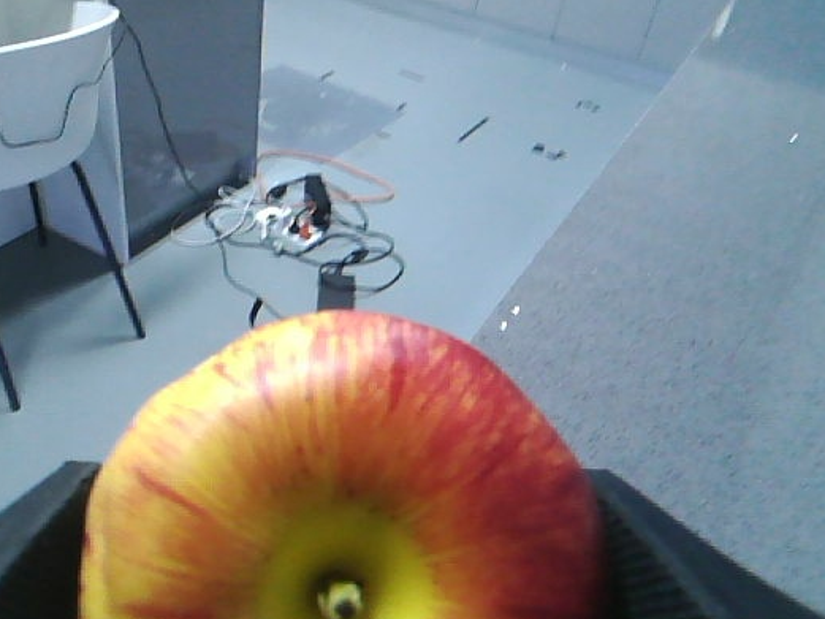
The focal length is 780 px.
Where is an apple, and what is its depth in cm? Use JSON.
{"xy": [345, 529], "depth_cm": 9.7}
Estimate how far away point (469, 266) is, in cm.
234.1
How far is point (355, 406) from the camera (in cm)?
9.8
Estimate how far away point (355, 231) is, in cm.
241.1
